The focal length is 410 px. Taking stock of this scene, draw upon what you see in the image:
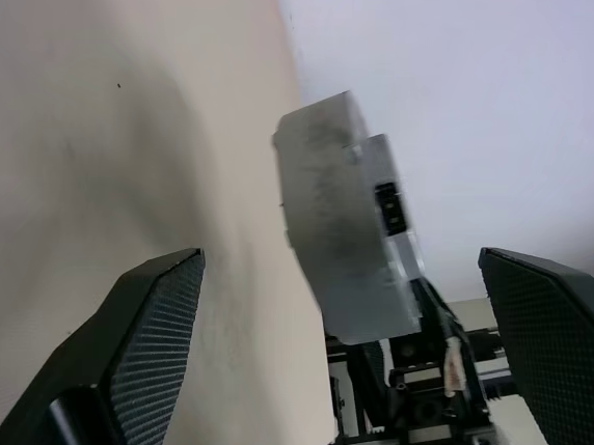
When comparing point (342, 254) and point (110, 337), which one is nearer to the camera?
point (110, 337)

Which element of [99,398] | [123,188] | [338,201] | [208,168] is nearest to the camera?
[99,398]

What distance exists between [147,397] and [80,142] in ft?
0.33

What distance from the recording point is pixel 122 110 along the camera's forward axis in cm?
16.7

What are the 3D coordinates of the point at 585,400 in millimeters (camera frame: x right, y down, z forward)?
(47, 29, 64)

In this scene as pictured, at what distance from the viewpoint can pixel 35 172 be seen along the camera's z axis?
117mm

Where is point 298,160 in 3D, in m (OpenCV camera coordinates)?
(0.000, -0.017, 0.112)

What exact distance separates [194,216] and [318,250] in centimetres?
12.1

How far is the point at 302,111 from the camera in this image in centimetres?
12.1

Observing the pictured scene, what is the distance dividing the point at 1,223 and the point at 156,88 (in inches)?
4.48

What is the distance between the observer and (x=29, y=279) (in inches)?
4.30

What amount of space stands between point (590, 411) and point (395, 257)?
52mm

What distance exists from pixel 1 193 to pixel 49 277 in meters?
0.03

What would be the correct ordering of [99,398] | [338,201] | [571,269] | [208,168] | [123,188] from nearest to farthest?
[99,398] → [571,269] → [338,201] → [123,188] → [208,168]

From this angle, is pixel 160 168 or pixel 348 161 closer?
pixel 348 161

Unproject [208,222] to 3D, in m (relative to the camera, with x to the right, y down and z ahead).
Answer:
(-0.048, 0.000, 0.224)

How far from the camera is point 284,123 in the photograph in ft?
0.40

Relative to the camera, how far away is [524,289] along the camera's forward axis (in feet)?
0.27

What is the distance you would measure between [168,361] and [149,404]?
0.033ft

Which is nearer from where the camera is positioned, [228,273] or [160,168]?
[160,168]

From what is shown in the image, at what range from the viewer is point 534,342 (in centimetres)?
7.9

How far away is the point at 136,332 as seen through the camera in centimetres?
6.4

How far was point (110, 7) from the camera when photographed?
0.17 m
